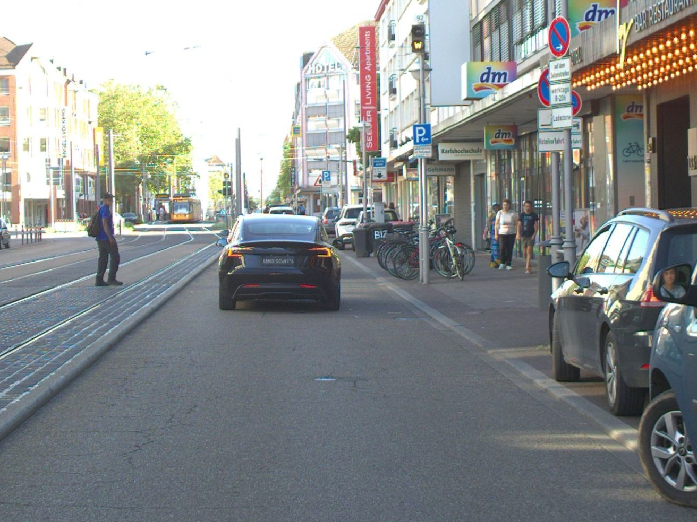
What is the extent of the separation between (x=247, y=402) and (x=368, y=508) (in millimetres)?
5192

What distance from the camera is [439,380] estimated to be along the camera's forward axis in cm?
1632

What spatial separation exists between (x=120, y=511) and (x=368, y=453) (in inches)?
99.3

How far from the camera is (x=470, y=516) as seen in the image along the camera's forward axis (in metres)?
9.10

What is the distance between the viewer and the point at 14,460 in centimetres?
1097

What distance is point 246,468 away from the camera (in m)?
10.7

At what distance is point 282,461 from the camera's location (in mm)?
11024

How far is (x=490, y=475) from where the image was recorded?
10.5 meters

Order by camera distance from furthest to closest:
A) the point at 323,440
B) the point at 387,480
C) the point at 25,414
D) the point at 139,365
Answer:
the point at 139,365, the point at 25,414, the point at 323,440, the point at 387,480

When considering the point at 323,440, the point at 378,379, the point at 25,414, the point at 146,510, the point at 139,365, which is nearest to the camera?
the point at 146,510

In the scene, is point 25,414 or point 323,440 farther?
point 25,414

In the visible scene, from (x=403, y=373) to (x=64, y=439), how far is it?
5.44 meters

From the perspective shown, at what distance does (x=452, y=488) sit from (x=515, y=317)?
14946 millimetres

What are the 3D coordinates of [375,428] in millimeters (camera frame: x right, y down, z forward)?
(191, 1160, 12695)

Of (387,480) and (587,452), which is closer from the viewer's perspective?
(387,480)

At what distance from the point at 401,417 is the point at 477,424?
2.03 feet

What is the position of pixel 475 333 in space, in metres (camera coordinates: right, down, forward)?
(1.56, 0.89, 22.40)

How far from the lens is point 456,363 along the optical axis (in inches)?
713

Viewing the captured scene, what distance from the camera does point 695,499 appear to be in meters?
9.32

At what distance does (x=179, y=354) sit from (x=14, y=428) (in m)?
7.12

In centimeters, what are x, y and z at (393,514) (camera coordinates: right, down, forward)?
(23, 128, 932)

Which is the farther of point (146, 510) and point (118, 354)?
point (118, 354)

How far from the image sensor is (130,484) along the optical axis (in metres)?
10.2
